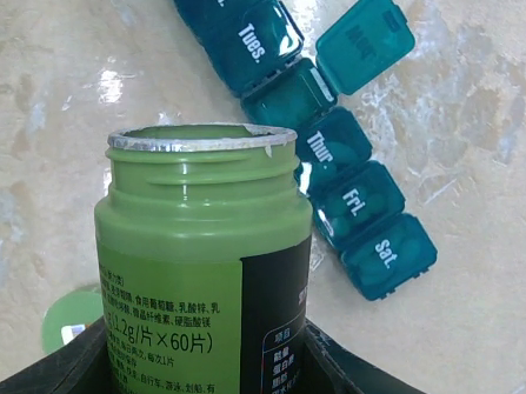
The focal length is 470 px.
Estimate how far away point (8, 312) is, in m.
0.254
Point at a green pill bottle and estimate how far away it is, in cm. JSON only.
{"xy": [204, 218], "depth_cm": 8.5}
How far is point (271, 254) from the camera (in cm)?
8.9
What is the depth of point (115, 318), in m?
0.099
